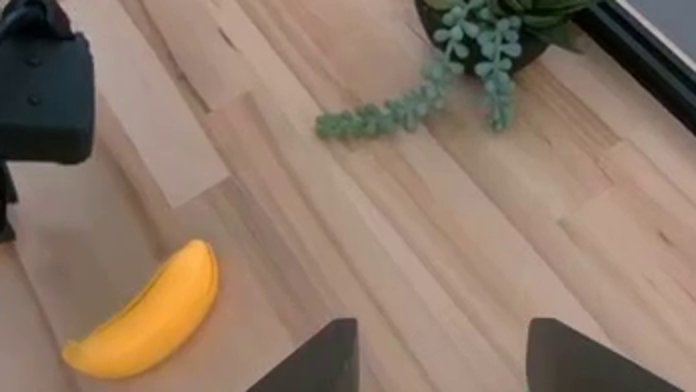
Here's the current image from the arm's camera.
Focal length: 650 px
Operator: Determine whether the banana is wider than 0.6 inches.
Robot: Yes
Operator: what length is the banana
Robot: close to 3.4 inches
